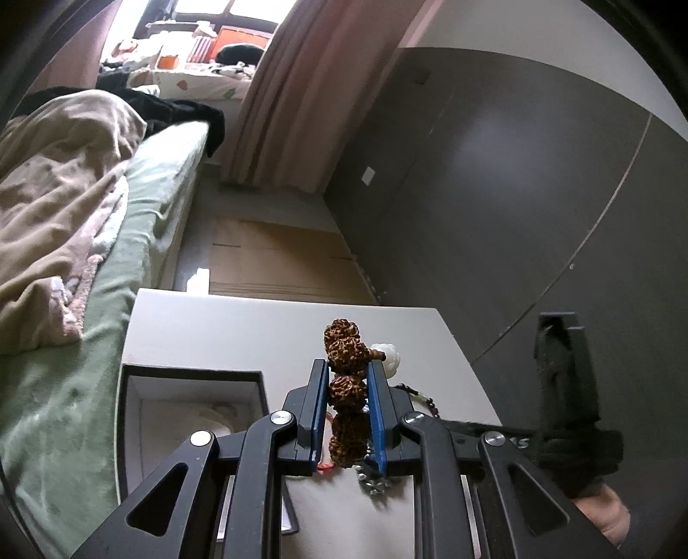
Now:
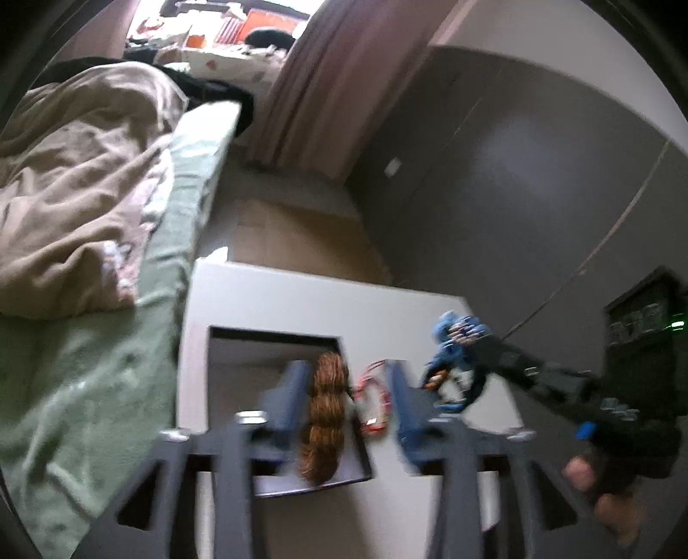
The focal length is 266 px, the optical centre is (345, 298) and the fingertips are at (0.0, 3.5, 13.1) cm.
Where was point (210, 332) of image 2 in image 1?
[125, 369]
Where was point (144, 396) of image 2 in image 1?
[87, 430]
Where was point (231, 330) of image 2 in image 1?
[147, 369]
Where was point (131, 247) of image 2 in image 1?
[79, 281]
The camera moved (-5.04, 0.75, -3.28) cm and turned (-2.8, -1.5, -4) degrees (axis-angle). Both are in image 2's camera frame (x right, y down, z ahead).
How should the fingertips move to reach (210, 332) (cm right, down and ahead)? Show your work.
In image 1: (125, 369)
Lens distortion: too large to triangulate
Depth ≈ 16.2 cm
Right of the camera ≈ -9.2 cm
Down from the camera ≈ 2.3 cm
From the fingertips = (right, down, depth) - fingertips = (-9.2, 2.3, 16.2) - (0.0, 3.5, 13.1) = (-9.2, -1.2, 3.1) cm
Between the fingers? no
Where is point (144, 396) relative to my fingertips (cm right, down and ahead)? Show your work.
In image 1: (87, 430)
Lens distortion: too large to triangulate
Depth ≈ 15.7 cm
Right of the camera ≈ -16.2 cm
Down from the camera ≈ 7.9 cm
From the fingertips = (right, down, depth) - fingertips = (-16.2, 7.9, 15.7) - (0.0, 3.5, 13.1) = (-16.2, 4.4, 2.6) cm
Between the fingers? no
